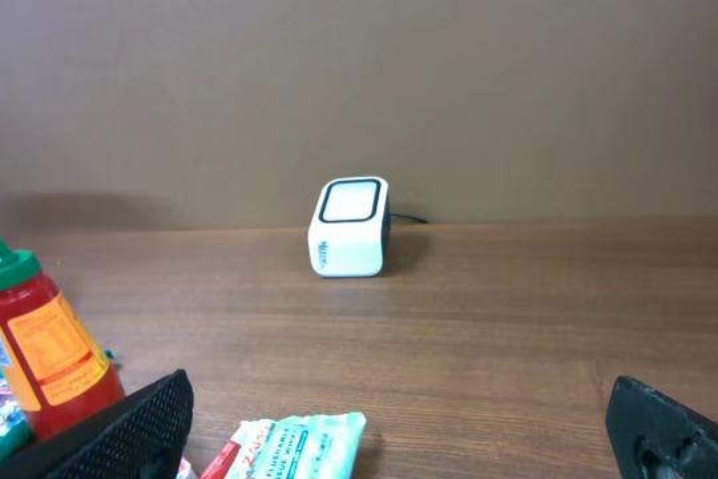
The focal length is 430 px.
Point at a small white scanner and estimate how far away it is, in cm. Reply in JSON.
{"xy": [349, 226], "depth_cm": 50.8}
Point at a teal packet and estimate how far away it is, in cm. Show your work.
Location: (302, 446)
Endpoints: (242, 445), (358, 445)
Span in pixels = 358 - 242 = 116 px
Real span ≈ 7.3 cm
Depth = focal length · real span / span in pixels = 430 · 7.3 / 116 = 27.1 cm
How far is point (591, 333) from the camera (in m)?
0.387
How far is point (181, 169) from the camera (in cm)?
68.0
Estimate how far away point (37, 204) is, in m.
0.763
